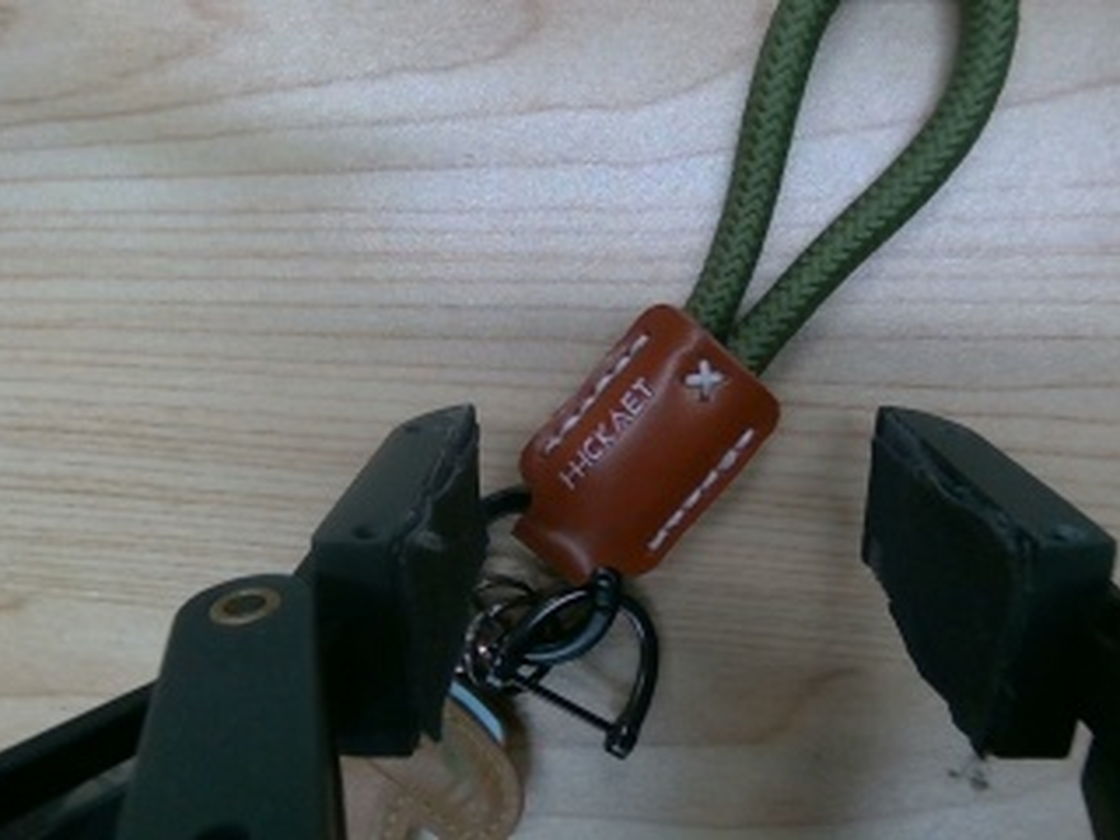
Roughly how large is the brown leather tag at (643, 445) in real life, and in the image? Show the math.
Real size ≈ 3.8 cm
Opposite edges: (544, 556), (727, 353)
Size in the image = sqrt((727 - 544)^2 + (556 - 353)^2) = 273 px
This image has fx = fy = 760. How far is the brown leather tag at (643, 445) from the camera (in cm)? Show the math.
Distance = focal length * real size / size in the image = 760 * 3.8 / 273 = 10.6 cm
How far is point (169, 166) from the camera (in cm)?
11.7
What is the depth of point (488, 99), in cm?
11.2
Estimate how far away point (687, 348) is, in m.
0.102
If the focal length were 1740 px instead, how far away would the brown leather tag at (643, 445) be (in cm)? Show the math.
Distance = focal length * real size / size in the image = 1740 * 3.8 / 273 = 24.2 cm
